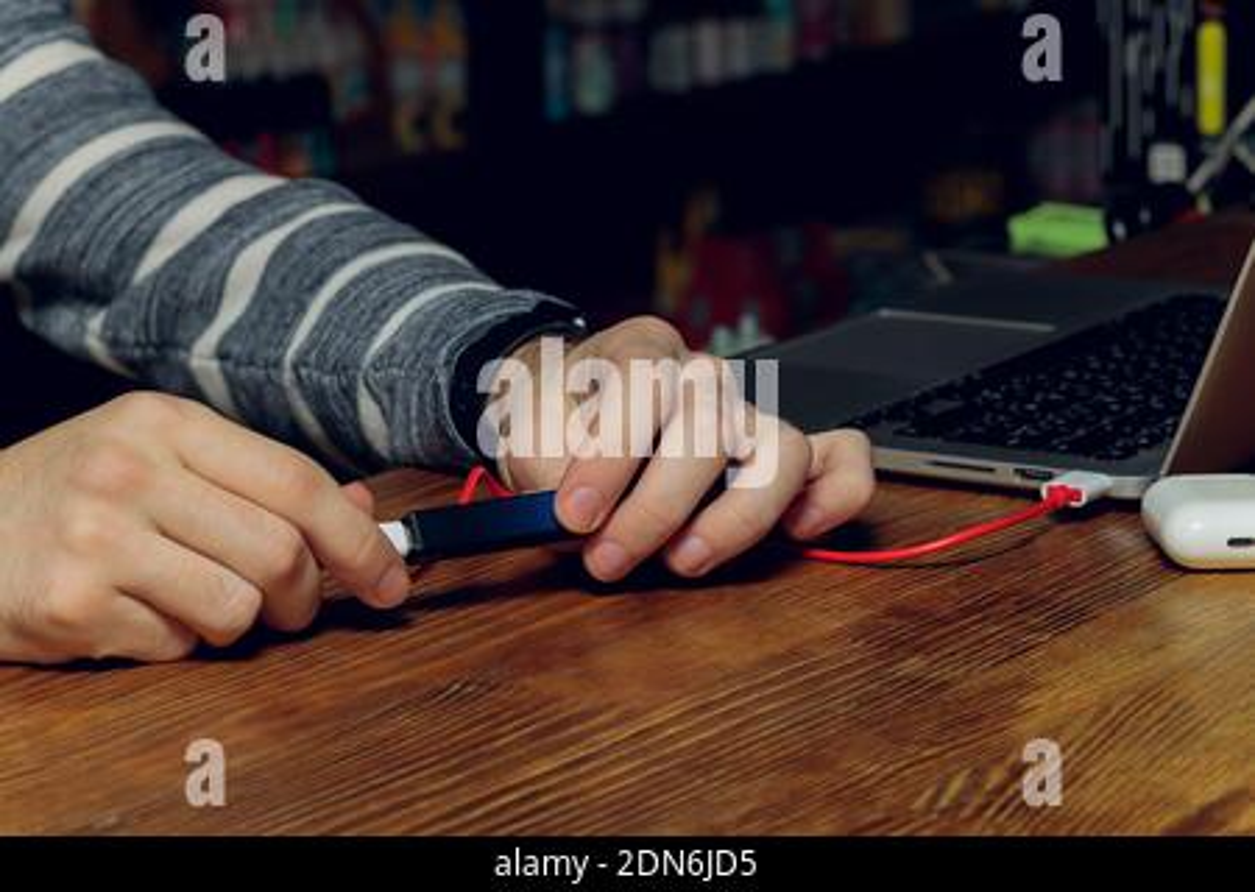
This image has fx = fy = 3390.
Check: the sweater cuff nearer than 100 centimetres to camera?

No

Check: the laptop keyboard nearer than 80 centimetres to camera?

No

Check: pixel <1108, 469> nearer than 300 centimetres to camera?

Yes

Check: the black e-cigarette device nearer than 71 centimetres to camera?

No

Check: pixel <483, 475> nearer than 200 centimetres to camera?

Yes

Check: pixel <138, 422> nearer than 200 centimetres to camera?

Yes

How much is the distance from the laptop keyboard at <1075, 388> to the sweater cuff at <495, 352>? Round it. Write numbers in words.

Twenty-eight centimetres

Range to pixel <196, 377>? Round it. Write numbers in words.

One hundred sixty-five centimetres

